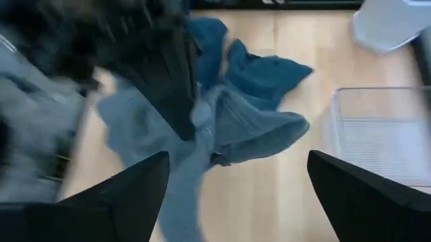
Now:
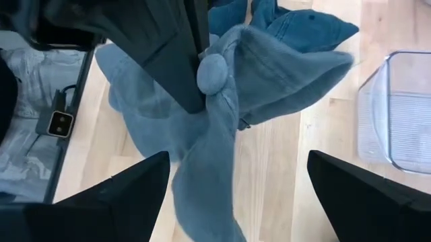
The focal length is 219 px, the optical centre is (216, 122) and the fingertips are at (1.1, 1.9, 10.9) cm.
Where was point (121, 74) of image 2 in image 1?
[119, 120]
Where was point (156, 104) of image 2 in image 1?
[151, 144]
